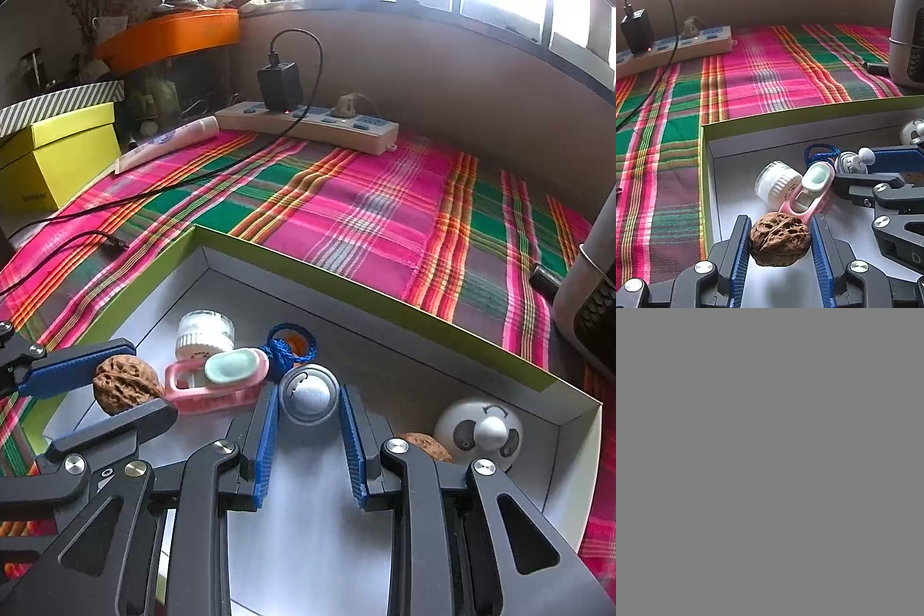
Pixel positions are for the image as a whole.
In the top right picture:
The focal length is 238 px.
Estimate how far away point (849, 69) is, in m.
0.296
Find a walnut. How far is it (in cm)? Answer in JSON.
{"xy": [780, 238], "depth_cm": 10.0}
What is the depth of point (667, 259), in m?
0.130
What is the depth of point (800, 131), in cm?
18.5
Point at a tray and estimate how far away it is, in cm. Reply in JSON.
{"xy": [818, 121], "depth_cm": 18.3}
